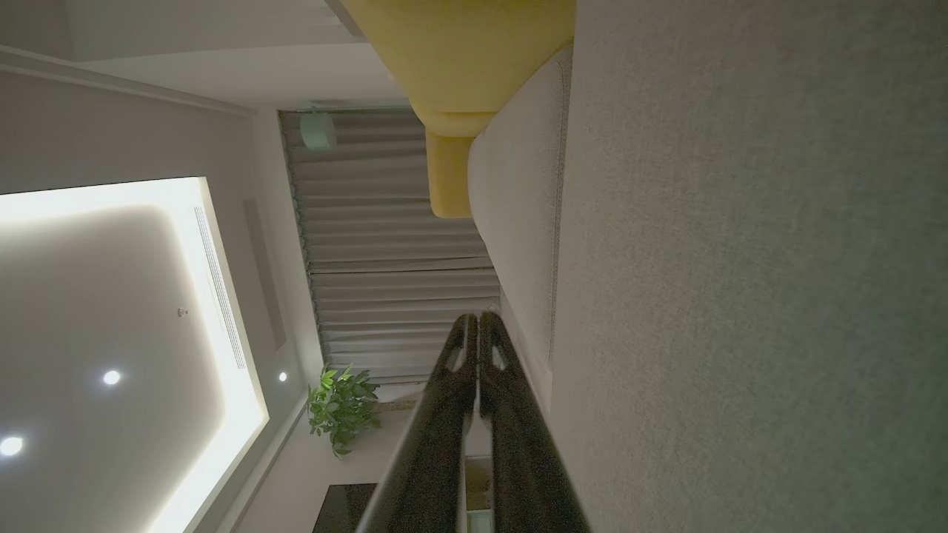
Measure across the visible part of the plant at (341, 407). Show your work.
True span ≈ 70.7 cm
Endpoints: (311, 433), (370, 383)
Span in pixels = √((370 − 311)² + (433 − 383)²) = 77 px
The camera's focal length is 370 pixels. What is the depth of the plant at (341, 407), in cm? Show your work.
Distance = focal length × true span ÷ span in pixels = 370 × 70.7 ÷ 77 = 339.7 cm
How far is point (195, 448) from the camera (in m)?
2.642
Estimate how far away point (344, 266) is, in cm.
390.6
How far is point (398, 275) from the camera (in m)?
3.964
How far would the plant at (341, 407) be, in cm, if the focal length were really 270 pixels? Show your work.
Distance = focal length × true span ÷ span in pixels = 270 × 70.7 ÷ 77 = 247.9 cm
